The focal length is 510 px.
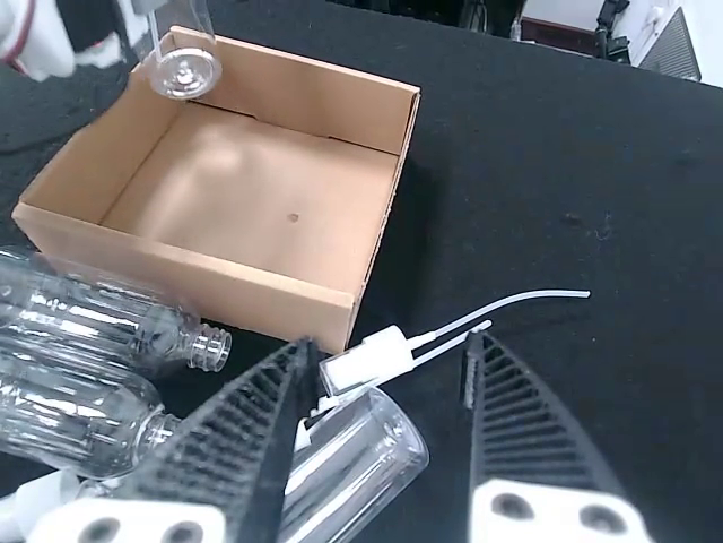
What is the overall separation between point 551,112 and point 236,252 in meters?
0.23

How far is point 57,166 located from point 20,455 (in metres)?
0.12

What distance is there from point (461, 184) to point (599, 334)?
11.4 centimetres

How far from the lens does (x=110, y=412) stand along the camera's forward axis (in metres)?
0.21

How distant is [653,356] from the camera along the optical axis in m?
0.26

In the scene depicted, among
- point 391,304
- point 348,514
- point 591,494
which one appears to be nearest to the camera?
point 591,494

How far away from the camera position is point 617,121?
1.153 feet

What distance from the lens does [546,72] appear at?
373mm

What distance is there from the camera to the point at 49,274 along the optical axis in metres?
0.23

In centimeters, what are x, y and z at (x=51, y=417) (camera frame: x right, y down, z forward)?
(-12.5, 6.2, 21.2)

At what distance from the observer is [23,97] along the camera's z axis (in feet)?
1.05

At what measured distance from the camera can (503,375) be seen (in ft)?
0.37

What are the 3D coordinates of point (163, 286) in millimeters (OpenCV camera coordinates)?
(-89, 9, 238)

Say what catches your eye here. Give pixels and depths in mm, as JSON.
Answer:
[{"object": "thin curved tube", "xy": [523, 296], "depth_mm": 272}, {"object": "black table", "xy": [565, 170], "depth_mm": 324}]

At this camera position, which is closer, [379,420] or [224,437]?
[224,437]

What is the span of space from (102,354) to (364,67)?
254 mm

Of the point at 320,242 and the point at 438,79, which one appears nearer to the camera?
the point at 320,242

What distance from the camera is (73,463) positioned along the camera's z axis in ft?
0.68
